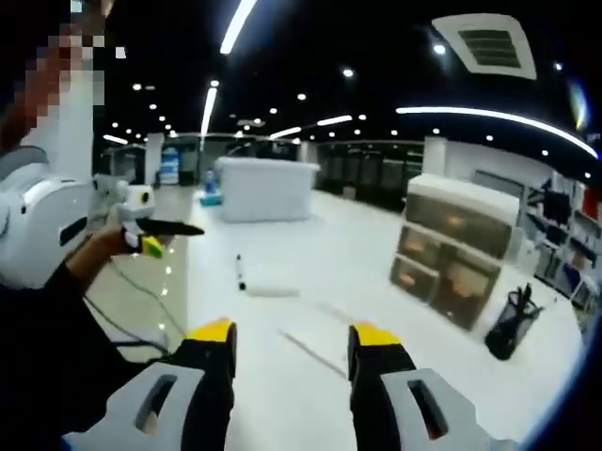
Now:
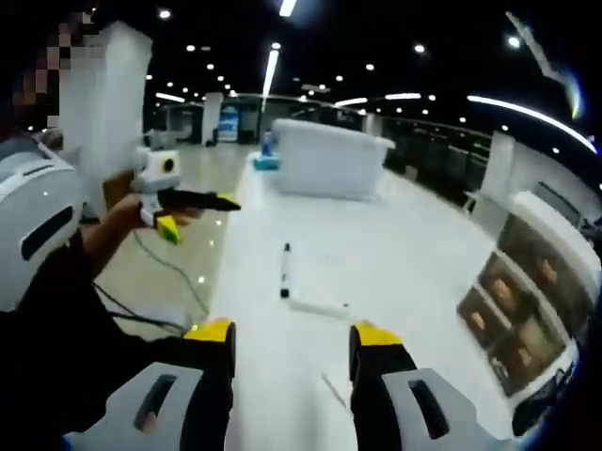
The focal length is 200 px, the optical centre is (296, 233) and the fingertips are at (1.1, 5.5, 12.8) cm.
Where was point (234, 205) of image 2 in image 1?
[199, 230]
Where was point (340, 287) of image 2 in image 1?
[286, 277]
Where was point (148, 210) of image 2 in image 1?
[132, 233]
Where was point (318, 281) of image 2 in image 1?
[268, 275]
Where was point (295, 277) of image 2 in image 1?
[249, 275]
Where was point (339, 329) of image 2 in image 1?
[293, 304]
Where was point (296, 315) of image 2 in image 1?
[255, 299]
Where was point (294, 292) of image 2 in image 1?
[250, 284]
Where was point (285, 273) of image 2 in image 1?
[241, 273]
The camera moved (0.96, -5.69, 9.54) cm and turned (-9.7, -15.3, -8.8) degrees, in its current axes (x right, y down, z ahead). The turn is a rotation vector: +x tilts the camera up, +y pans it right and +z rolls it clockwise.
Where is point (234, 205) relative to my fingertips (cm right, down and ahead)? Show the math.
Match in image 1: (199, 230)
Lens distortion: too large to triangulate
Estimated depth ≈ 33.1 cm
Right of the camera ≈ -10.6 cm
Down from the camera ≈ -4.8 cm
Offset = (right, down, depth) − fingertips = (-10.6, -4.8, 33.1) − (1.1, 5.5, 12.8) = (-11.7, -10.3, 20.3) cm
Would closing now pinch that exact spot? no
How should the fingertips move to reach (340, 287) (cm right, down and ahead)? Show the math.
Match in image 1: (286, 277)
Lens distortion: small
Without the rotation = (286, 277) rotated by (9.7, 15.3, 8.8) degrees = (336, 245)
Parallax in y = 245 − 287 = -42 px
Pixels from centre = 245 − 233 = 12 px
Depth = (focal length × move down − pixels from centre × move ahead) / parallax = (200 × (-5.69) − 12 × 9.54) / (-42) = (-1138 − 114.48) / (-42) = -1252.48 / (-42) = 29.8 cm
Right of the camera ≈ 6.8 cm
Down from the camera ≈ 8.4 cm
Offset = (right, down, depth) − fingertips = (6.8, 8.4, 29.8) − (1.1, 5.5, 12.8) = (5.7, 2.9, 17.0) cm
Would closing now pinch that exact spot? no
